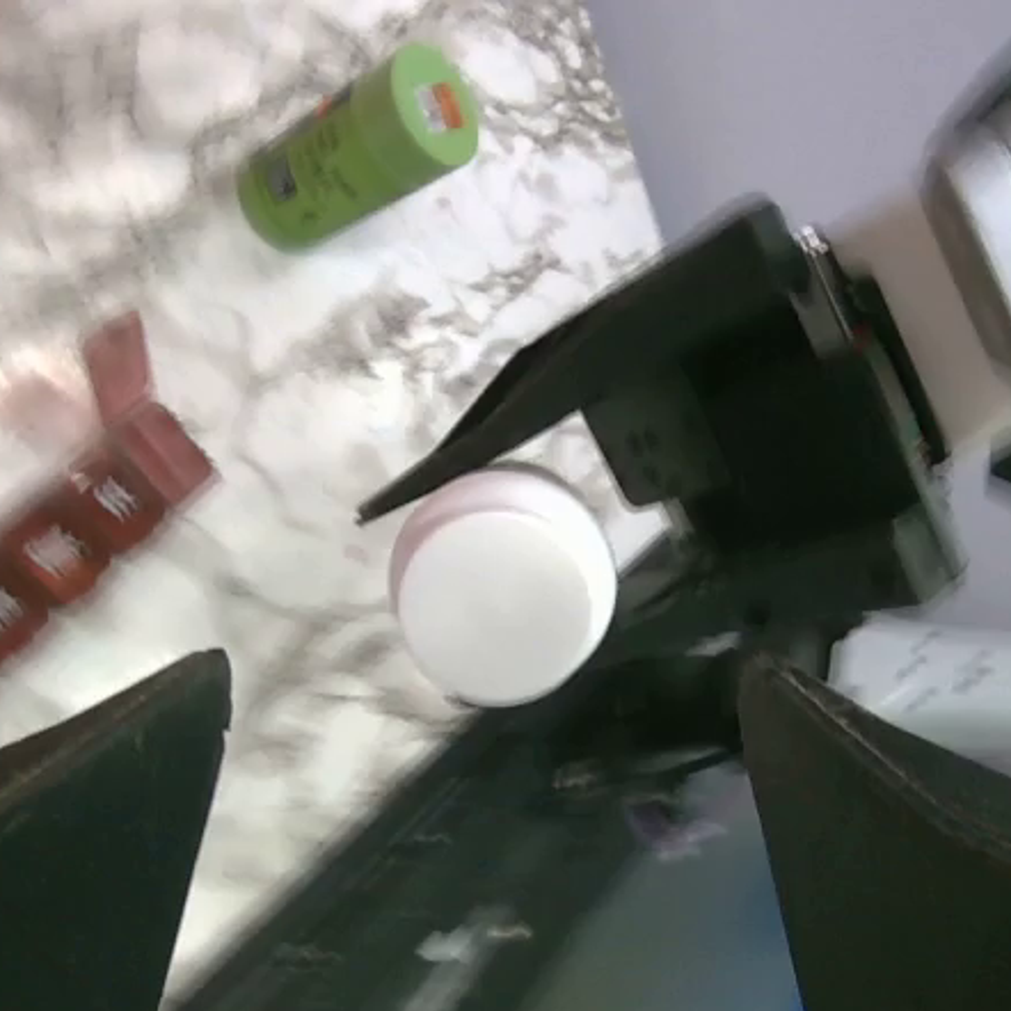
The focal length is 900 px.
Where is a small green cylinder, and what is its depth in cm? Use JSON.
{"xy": [401, 126], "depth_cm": 34.9}
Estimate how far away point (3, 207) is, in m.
0.338
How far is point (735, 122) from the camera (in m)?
0.686
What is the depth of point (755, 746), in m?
0.139
